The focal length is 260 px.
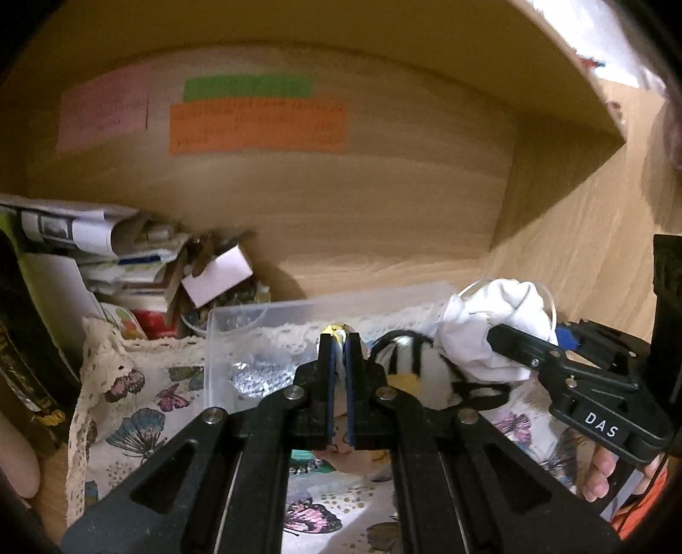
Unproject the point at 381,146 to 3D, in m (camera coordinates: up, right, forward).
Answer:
(0.164, 0.052, 0.302)

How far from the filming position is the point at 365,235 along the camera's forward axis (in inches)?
14.33

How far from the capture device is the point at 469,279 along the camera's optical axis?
48.4 centimetres

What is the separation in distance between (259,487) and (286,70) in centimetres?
32.7

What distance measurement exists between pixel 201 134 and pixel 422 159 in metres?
0.285

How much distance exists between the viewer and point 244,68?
0.203 metres

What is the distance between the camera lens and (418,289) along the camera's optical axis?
0.285 metres

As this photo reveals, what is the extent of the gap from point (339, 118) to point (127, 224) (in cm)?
26.1

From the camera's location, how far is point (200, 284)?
0.238 meters

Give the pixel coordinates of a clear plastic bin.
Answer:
(238, 324)

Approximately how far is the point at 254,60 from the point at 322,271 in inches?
11.47

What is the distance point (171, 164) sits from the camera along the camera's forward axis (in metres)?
0.232

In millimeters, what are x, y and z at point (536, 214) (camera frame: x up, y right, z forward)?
(103, 329, 342)

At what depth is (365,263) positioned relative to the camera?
15.27 inches

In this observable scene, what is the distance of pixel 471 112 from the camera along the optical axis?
11.94 inches

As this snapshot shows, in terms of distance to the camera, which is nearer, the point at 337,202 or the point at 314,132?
the point at 314,132

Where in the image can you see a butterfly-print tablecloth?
[127,426]

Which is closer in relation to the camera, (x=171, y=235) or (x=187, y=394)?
(x=187, y=394)

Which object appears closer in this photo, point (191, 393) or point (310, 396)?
point (310, 396)
